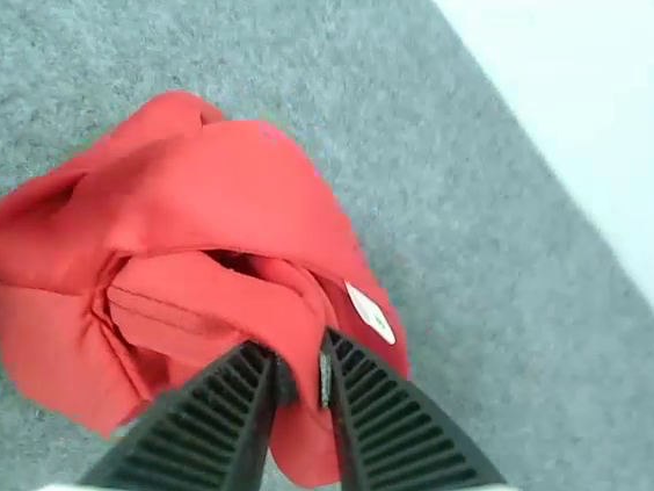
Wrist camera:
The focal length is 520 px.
What depth does the camera see the spot at [237, 74] at? Answer: 14.1 inches.
Does the spot at [427, 385] or the spot at [539, 239] sit farther from the camera? Answer: The spot at [539, 239].
Which is further into the scene, the spot at [419, 121] or the spot at [183, 403]? Answer: The spot at [419, 121].
camera to the spot at [295, 109] distance pls Answer: 14.6 inches.
What's the straight distance from the spot at [218, 47] over to the spot at [539, 239]? Answer: 11.4 inches.
